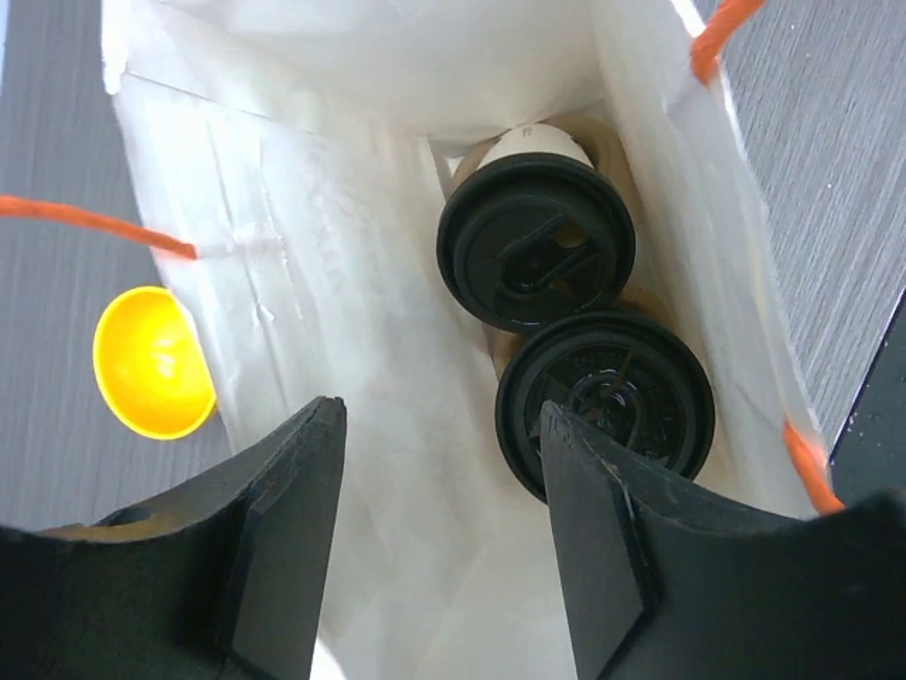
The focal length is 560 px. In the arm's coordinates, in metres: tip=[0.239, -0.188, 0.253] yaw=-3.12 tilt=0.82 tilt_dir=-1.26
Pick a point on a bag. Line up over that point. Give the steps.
Bag: at (297, 131)
Where the gripper would land: (504, 368)
Offset right in the picture ~ -0.064 m
Offset up in the picture ~ 0.087 m
Picture right, in the arm's axes = (cos(yaw), sin(yaw)) = (cos(-3.12), sin(-3.12)) = (-1.000, -0.022)
Picture up, in the arm's axes = (-sin(yaw), cos(yaw)) = (0.022, -1.000)
Move = offset right * picture right + offset up * picture up = -0.064 * (-1.000, -0.022) + 0.087 * (0.022, -1.000) = (0.066, -0.086) m
Target = tip + move = (0.239, -0.188) + (0.066, -0.086) = (0.305, -0.274) m
Distance to move = sqrt(0.066**2 + (-0.086)**2) = 0.108 m
Lined up already (within 0.02 m)? 0.108 >= 0.02, so no
